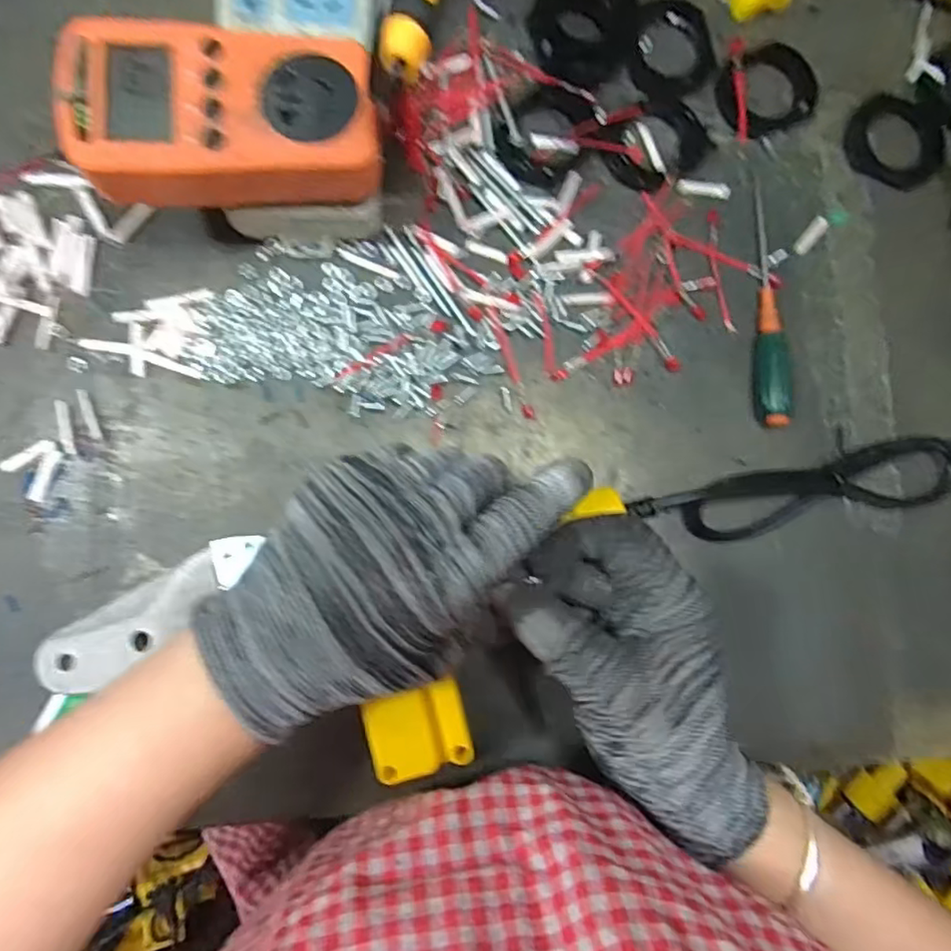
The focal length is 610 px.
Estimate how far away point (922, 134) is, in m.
0.353
